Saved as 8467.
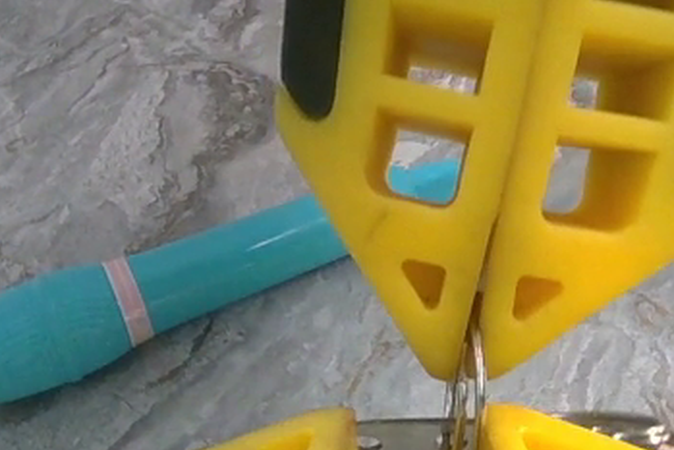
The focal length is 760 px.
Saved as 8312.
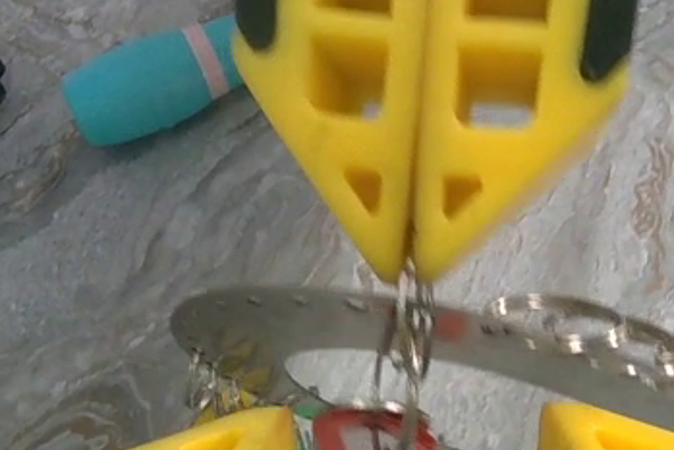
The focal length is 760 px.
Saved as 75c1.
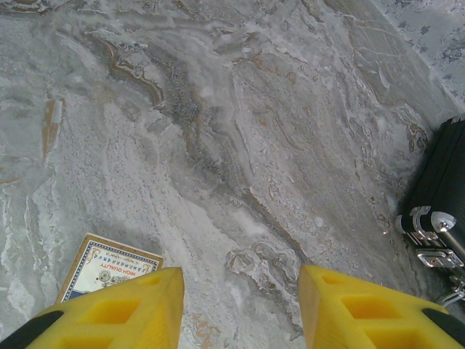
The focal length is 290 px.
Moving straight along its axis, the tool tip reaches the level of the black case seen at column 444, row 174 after 22.8 cm.
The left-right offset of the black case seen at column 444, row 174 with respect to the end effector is 23.7 cm right.
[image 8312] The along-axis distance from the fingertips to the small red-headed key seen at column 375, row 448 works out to 2.6 cm.
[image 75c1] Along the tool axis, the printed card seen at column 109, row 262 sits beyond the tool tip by 8.7 cm.
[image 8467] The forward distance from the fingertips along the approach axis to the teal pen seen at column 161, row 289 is 18.7 cm.
